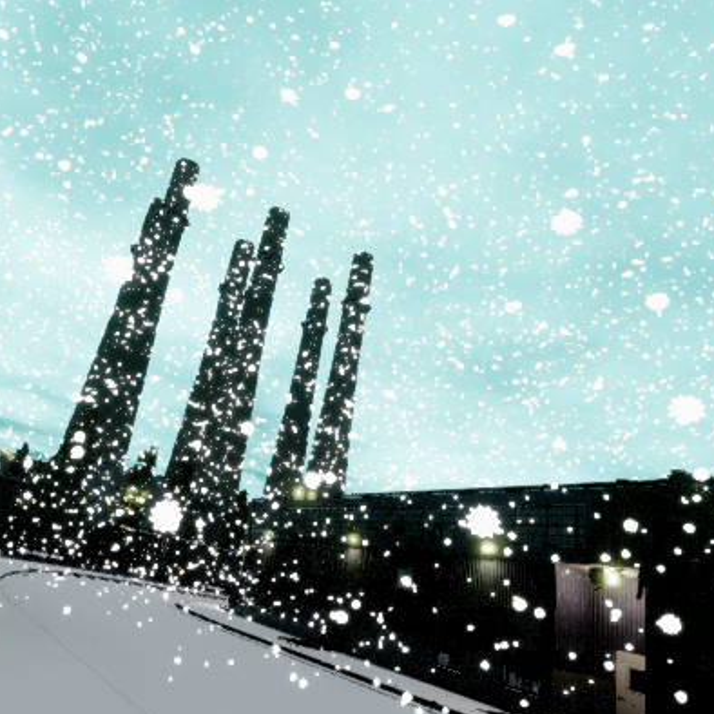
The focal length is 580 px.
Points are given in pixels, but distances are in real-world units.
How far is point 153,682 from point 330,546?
64.3ft

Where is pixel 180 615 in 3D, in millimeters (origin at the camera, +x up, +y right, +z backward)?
(-14998, -10318, -31717)

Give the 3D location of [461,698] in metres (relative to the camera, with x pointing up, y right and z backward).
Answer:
(-12.51, 3.59, -21.40)

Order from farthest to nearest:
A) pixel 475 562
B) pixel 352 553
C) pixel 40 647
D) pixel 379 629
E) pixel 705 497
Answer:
1. pixel 352 553
2. pixel 379 629
3. pixel 475 562
4. pixel 705 497
5. pixel 40 647

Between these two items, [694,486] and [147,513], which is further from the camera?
[147,513]

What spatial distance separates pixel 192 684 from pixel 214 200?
48.0 feet

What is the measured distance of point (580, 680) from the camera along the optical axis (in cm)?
2075

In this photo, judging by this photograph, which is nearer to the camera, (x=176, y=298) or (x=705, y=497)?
(x=176, y=298)

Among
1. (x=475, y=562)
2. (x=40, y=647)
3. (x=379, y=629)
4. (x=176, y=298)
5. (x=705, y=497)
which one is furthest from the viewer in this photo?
(x=379, y=629)

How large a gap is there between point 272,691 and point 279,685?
1213 millimetres

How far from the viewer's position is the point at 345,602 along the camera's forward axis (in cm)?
2953

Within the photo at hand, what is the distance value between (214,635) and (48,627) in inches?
475

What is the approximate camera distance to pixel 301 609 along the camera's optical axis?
32240 millimetres

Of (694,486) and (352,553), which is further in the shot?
(352,553)

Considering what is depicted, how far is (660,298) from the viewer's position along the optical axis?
2.68 meters

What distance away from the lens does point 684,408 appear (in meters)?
2.19

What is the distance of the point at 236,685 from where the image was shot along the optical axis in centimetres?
1513

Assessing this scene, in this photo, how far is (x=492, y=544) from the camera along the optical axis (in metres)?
23.7

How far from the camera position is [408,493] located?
2858 centimetres

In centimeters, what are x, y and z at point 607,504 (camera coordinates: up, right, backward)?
(-508, 819, -2077)

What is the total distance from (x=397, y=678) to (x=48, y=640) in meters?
14.4

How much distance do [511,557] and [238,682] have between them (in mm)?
11724

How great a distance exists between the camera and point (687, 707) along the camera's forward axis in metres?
16.6
